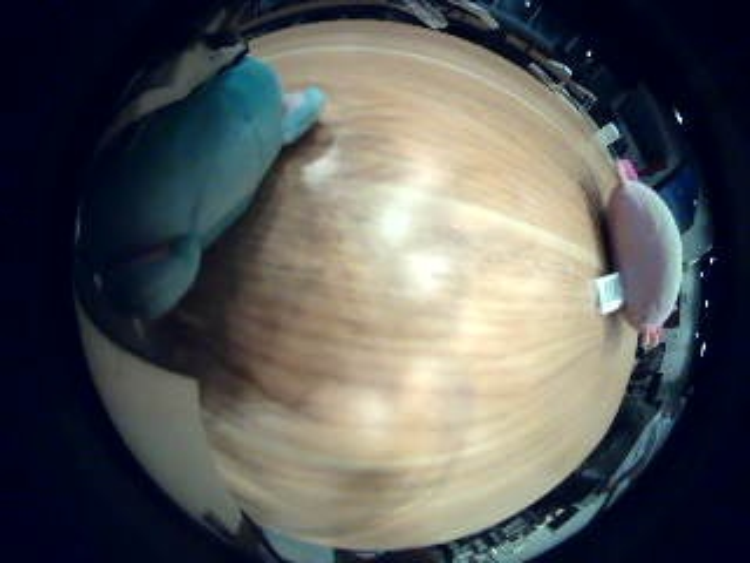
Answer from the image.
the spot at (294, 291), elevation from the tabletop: 0.0 inches
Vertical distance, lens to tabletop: 2.2 inches
